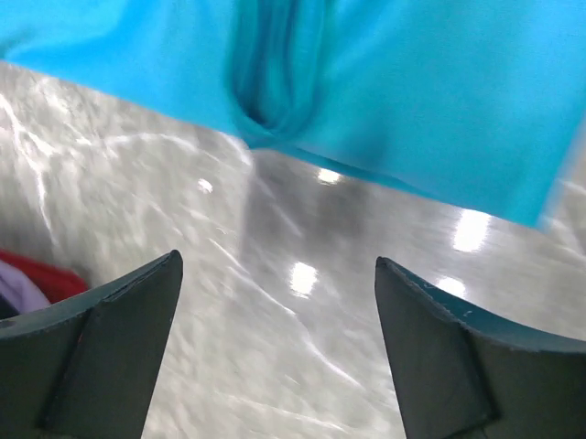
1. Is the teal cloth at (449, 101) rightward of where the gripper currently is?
Yes
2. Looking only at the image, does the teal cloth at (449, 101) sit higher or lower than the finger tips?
Higher.
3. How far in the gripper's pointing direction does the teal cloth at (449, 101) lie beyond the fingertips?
Approx. 3.4 inches.
